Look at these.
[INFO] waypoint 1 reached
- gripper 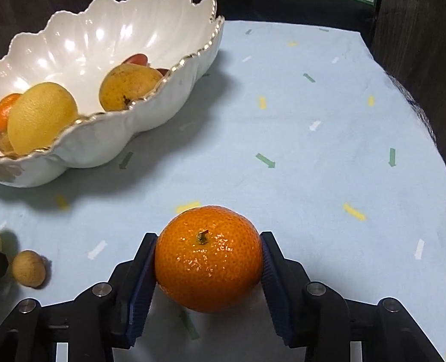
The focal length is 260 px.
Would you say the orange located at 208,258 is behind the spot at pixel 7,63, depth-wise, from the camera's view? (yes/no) No.
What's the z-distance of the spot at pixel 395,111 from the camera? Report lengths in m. 0.185 m.
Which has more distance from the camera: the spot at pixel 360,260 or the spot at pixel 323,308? The spot at pixel 360,260.
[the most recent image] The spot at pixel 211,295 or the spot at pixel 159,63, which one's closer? The spot at pixel 211,295.
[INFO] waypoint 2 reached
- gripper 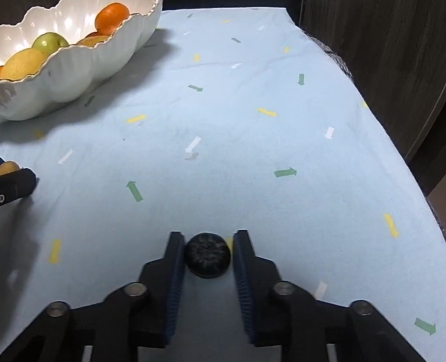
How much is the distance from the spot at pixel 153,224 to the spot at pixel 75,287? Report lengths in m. 0.055 m.
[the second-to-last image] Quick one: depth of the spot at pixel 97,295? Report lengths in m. 0.070 m.
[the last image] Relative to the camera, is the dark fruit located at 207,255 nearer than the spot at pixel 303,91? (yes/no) Yes.
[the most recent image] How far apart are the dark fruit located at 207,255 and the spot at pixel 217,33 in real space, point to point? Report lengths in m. 0.279 m.
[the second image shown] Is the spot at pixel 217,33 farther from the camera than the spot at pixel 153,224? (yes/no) Yes.
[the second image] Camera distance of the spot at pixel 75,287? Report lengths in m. 0.112 m.
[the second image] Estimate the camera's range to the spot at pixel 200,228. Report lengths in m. 0.135 m.
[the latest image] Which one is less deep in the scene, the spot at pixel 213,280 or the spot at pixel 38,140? The spot at pixel 213,280.
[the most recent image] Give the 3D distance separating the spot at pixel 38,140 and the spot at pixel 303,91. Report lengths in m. 0.226 m.
